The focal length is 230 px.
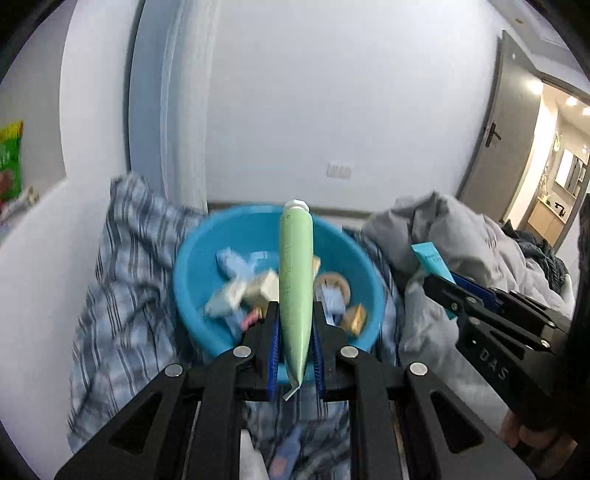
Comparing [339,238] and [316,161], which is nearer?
[339,238]

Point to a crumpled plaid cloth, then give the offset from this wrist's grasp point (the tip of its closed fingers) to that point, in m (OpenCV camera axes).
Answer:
[122, 266], offset (-0.297, -0.006, 0.176)

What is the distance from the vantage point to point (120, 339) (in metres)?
0.221

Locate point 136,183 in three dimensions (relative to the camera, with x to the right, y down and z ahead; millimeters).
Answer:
(-350, -145, 396)

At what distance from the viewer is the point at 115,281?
268mm

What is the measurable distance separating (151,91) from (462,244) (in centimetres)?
88.7

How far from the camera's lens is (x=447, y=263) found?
1.148ft

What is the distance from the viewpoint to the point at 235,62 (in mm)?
852

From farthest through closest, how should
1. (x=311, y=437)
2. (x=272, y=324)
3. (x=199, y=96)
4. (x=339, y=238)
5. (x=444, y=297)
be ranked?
1. (x=199, y=96)
2. (x=339, y=238)
3. (x=311, y=437)
4. (x=444, y=297)
5. (x=272, y=324)

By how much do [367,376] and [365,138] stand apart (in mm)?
1456

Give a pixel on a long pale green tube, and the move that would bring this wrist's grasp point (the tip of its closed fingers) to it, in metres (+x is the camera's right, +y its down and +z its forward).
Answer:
(295, 280), offset (0.001, -0.020, -0.022)

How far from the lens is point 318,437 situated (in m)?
0.233

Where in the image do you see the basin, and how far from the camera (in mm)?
(207, 251), 381 mm

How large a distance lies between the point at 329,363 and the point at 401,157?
1.620 metres

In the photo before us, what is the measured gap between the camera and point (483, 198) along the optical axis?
1292 mm

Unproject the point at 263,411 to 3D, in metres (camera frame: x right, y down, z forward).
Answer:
(-0.045, 0.228, 0.257)

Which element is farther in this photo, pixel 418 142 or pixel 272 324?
pixel 418 142

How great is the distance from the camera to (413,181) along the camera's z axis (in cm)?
149.4

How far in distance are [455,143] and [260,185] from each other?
1.520m

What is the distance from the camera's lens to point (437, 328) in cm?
27.0
